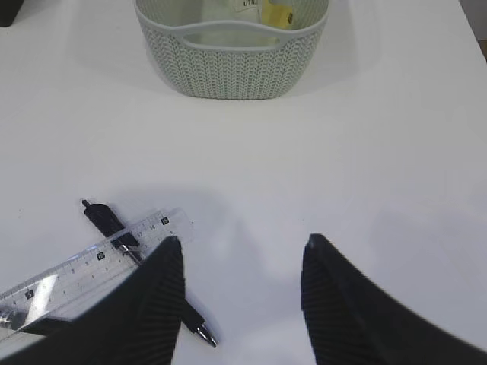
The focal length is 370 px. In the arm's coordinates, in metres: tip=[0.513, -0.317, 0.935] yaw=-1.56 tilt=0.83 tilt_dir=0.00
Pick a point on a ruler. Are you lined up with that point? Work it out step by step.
Ruler: at (84, 269)
Spot straight below the gripper: (234, 291)
Error right in the image ≈ -0.103 m
Error up in the image ≈ 0.016 m
Image right, in the arm's axes = (cos(yaw), sin(yaw)) = (cos(-1.56), sin(-1.56)) = (0.011, -1.000)
Image up, in the arm's axes = (-sin(yaw), cos(yaw)) = (1.000, 0.011)
Move = error right × image right + error up × image up = -0.103 × (0.011, -1.000) + 0.016 × (1.000, 0.011) = (0.015, 0.103) m
New position = tip + move = (0.513, -0.317) + (0.015, 0.103) = (0.528, -0.214) m
Length of the move = √(0.015² + 0.103²) = 0.104 m
Lined up (within 0.02 m)? 0.104 ≥ 0.02, so no
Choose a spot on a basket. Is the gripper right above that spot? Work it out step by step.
Basket: at (229, 53)
Spot straight below the gripper: (234, 291)
Error right in the image ≈ -0.003 m
Error up in the image ≈ 0.165 m
Image right, in the arm's axes = (cos(yaw), sin(yaw)) = (cos(-1.56), sin(-1.56)) = (0.011, -1.000)
Image up, in the arm's axes = (-sin(yaw), cos(yaw)) = (1.000, 0.011)
Move = error right × image right + error up × image up = -0.003 × (0.011, -1.000) + 0.165 × (1.000, 0.011) = (0.165, 0.005) m
New position = tip + move = (0.513, -0.317) + (0.165, 0.005) = (0.678, -0.312) m
Length of the move = √(0.165² + 0.005²) = 0.165 m
Lined up (within 0.02 m)? 0.165 ≥ 0.02, so no
